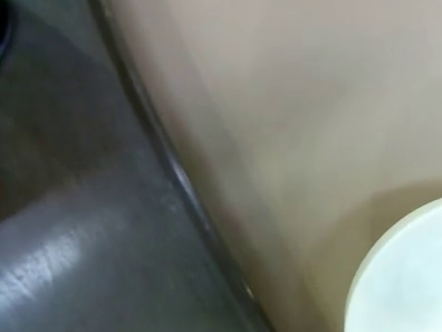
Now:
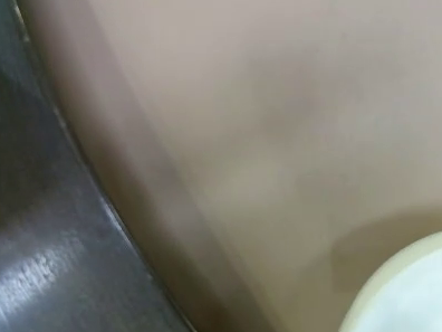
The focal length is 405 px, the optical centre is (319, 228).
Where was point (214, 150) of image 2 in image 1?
[267, 124]
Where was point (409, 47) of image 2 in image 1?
[433, 48]
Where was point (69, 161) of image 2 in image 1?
[134, 127]
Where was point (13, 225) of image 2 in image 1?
[71, 183]
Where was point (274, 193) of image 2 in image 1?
[316, 164]
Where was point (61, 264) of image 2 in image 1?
[115, 221]
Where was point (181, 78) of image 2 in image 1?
[242, 62]
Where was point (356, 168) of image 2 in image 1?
[386, 146]
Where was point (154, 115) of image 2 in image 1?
[216, 92]
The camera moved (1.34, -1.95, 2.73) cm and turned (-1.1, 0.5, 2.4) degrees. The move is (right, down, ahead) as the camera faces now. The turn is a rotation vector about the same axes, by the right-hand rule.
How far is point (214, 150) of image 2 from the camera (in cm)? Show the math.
Same point in image 1: (267, 124)
Lens distortion: small
With the camera's turn undone = (267, 124) rotated by (1.1, -0.5, -2.4) degrees = (259, 118)
Shift in x = 259 - 214 = 45 px
Pixels from centre = 259 - 319 = -60 px
Depth = (focal length · move right - pixels from centre · move ahead) / shift = (405 · 1.34 - (-60) · 2.73) / 45 = (542.7 - (-163.8)) / 45 = 706.5 / 45 = 15.7 cm
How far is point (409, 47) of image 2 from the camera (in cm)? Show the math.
Same point in image 1: (433, 48)
Lens distortion: too large to triangulate
Depth by eye ≈ 14.5 cm
